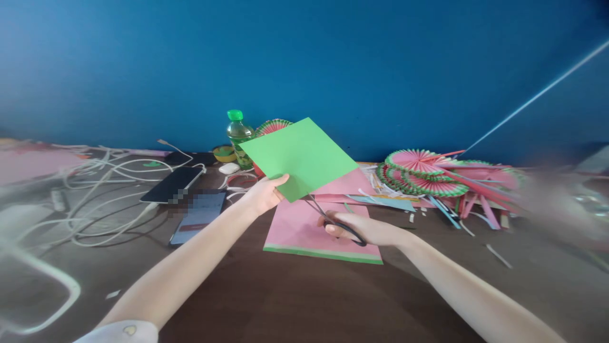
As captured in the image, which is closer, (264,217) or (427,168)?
(264,217)

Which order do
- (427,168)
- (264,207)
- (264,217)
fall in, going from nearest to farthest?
(264,207)
(264,217)
(427,168)

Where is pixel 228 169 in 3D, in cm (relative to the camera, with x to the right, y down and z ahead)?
(-20.0, -1.2, 43.3)

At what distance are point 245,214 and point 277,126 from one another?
29.6cm

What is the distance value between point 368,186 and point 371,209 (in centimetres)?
8.9

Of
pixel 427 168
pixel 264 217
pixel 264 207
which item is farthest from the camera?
pixel 427 168

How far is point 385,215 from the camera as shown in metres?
0.349

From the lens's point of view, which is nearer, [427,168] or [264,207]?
[264,207]

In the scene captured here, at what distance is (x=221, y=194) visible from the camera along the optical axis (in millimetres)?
369

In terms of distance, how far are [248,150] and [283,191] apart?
12.2 centimetres

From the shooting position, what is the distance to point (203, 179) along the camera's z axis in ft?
1.378

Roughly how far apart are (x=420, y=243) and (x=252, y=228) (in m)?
0.266

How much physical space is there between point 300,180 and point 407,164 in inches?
11.80

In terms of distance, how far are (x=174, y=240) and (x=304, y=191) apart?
0.265 m

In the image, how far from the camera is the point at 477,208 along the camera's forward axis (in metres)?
0.379

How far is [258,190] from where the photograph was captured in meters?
0.257

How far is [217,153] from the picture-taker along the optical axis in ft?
1.451

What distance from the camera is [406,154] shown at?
16.89 inches

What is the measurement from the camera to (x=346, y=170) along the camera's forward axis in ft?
0.976

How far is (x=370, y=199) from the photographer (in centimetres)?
37.5

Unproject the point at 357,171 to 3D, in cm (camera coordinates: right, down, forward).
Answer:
(17.9, -0.6, 46.4)

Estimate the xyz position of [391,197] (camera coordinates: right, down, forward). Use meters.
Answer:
(0.236, 0.085, 0.387)
